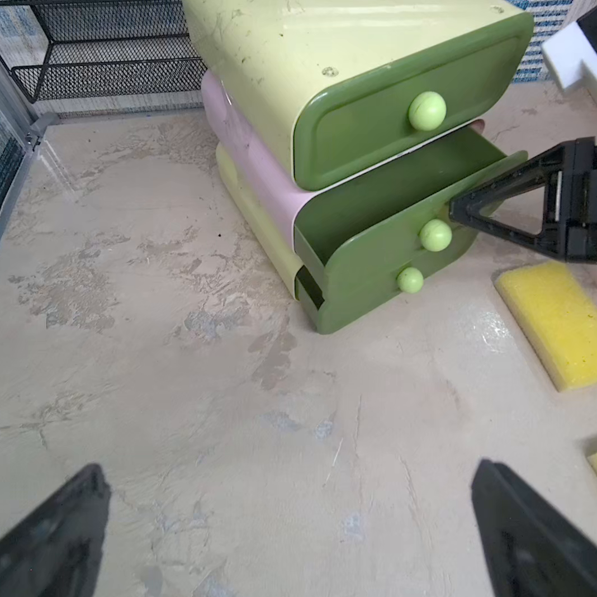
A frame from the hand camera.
sensor-to-yellow sponge at (580, 349) distance:
33.9 cm
left/right shift for the yellow sponge at (580, 349):
Right by 25.7 cm
